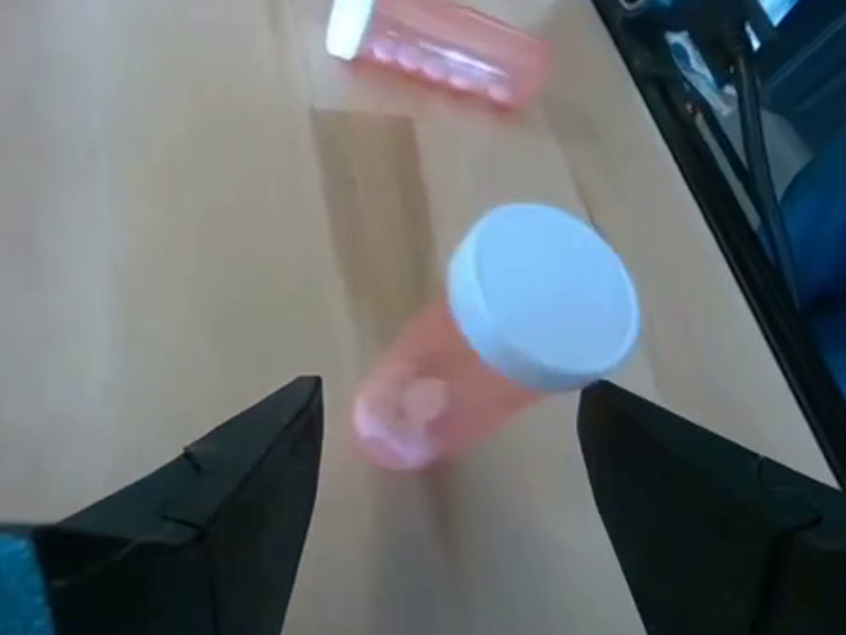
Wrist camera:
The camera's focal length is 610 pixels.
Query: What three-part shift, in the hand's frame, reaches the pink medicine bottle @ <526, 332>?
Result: 0.2 inches right / 1.0 inches up / 1.0 inches back
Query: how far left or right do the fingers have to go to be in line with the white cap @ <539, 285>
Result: 0.3 inches right
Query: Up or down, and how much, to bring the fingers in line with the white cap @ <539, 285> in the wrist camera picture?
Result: 1.2 inches up
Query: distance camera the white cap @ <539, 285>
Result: ~3.2 inches
